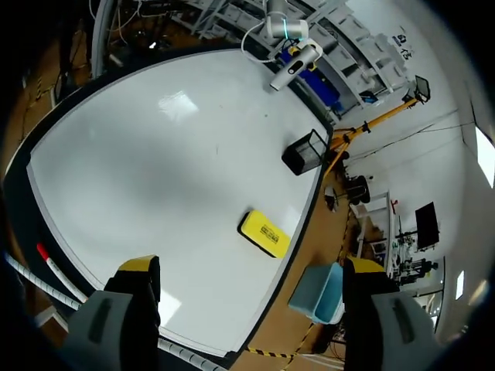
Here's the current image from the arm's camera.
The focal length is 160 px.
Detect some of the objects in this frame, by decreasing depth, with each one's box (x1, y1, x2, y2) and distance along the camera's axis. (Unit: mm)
- blue plastic bin: [288, 263, 343, 324]; 1017 mm
- black mesh pen holder: [282, 130, 327, 175]; 372 mm
- yellow whiteboard eraser: [237, 210, 290, 258]; 287 mm

